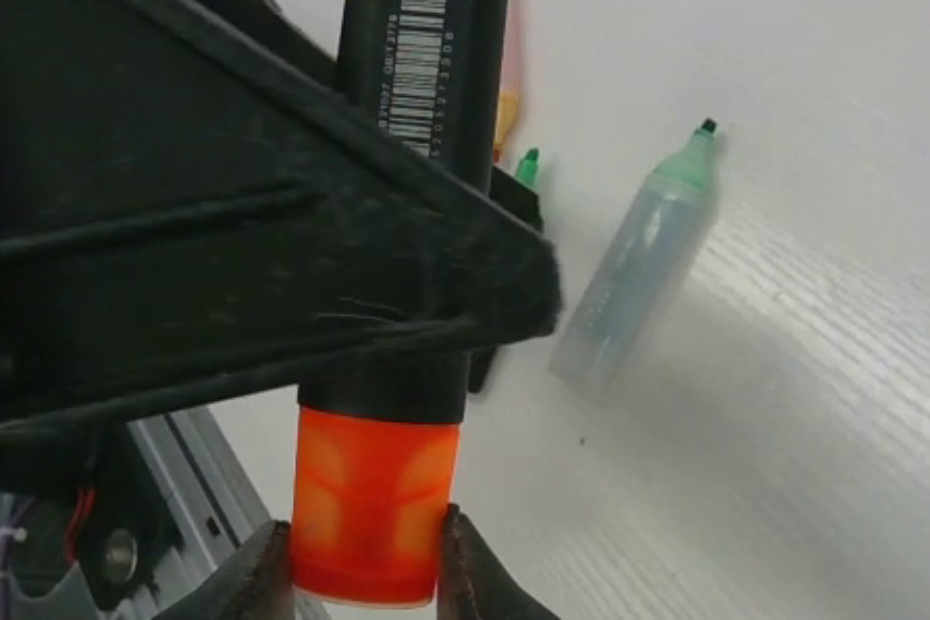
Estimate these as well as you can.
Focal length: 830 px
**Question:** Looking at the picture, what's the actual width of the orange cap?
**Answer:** 1.0 inches

